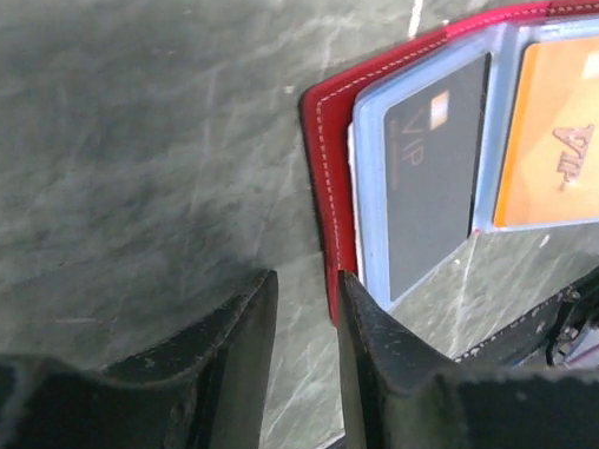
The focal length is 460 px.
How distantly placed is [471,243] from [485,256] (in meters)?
0.025

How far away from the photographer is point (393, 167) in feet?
0.472

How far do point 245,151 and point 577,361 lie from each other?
52.9 centimetres

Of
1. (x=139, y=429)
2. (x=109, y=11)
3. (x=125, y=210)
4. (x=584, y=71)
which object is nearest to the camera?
(x=139, y=429)

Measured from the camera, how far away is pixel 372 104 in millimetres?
126

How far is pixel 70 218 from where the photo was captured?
10.5cm

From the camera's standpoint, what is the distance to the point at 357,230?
15.1 centimetres

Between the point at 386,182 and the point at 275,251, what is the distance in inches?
1.63

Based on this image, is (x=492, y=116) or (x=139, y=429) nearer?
(x=139, y=429)

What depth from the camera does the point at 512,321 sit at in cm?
33.2

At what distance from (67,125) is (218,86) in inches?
1.34

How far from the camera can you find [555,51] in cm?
15.1

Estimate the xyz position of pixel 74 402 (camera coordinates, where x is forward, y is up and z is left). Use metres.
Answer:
(0.041, -0.015, 0.019)

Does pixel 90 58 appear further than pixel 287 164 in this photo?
No

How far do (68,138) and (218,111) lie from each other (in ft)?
0.111

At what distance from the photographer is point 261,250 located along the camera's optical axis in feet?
0.473

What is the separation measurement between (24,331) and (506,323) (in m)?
0.309

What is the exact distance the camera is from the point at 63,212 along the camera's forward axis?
103 mm

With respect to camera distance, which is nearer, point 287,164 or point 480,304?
point 287,164

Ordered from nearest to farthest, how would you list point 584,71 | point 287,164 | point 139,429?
point 139,429 < point 287,164 < point 584,71

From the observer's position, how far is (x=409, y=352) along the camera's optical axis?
0.080 meters

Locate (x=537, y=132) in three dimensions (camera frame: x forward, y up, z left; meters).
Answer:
(0.171, 0.035, -0.091)

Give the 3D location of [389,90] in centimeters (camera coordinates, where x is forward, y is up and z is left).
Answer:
(12.9, 3.8, -2.5)
